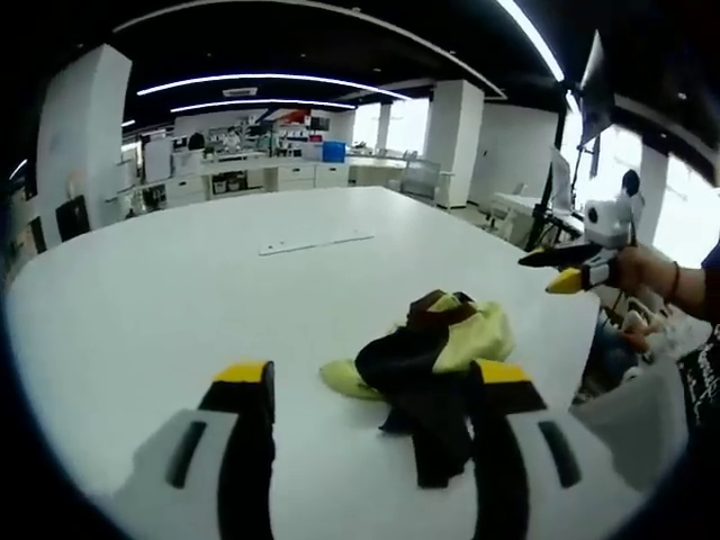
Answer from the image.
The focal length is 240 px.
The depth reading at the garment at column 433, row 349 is 221 millimetres.
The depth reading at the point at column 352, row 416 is 206 millimetres.
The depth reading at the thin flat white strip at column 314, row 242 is 549 millimetres.
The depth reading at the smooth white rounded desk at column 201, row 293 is 339 millimetres.
